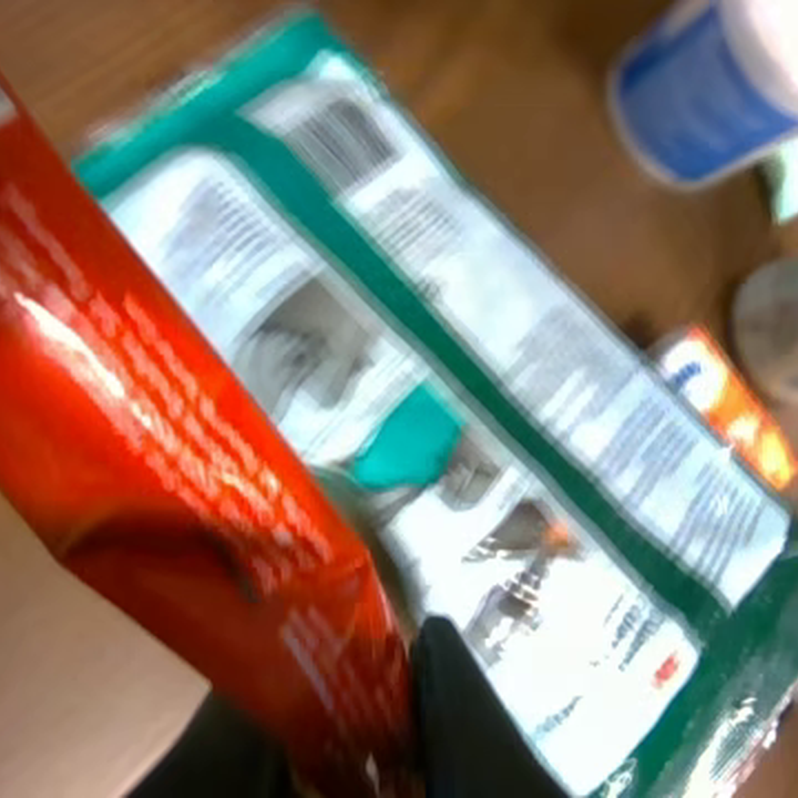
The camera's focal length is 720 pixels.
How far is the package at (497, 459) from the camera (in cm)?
24.2
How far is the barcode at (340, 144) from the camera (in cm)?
25.5
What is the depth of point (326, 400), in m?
0.217
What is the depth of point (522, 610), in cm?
22.3
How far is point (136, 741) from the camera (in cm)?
21.4
